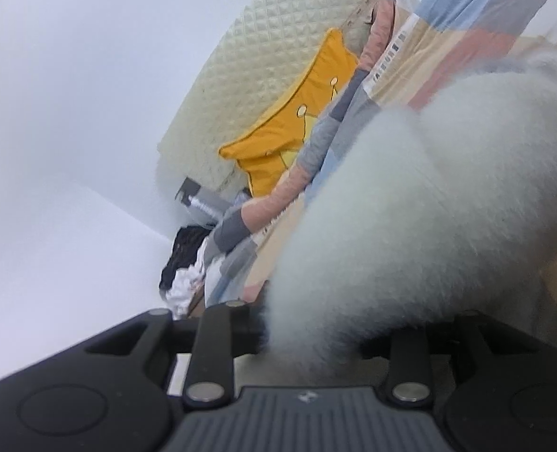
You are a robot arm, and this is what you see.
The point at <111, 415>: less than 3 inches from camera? yes
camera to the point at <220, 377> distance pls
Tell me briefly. In camera coordinates, the point at <220, 377> has a depth of 6.5 centimeters.
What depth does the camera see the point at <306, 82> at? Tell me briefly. Along the camera's viewing axis, the point at <306, 82> is 114.4 centimeters out.
